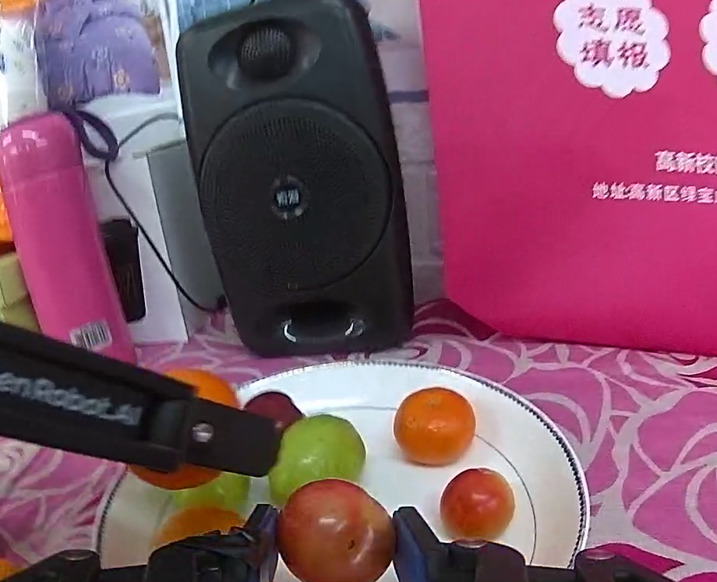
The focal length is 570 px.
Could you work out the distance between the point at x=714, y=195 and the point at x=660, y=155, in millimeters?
Looks like 40 millimeters.

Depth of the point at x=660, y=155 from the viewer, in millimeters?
The camera is 292 millimeters from the point at x=660, y=155.

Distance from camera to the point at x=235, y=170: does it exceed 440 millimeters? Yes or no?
no

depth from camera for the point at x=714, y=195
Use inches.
Looks like 11.3 inches.

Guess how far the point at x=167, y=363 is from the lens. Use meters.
The depth is 0.390 meters.

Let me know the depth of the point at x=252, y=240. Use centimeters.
It's about 34.8 centimeters away.

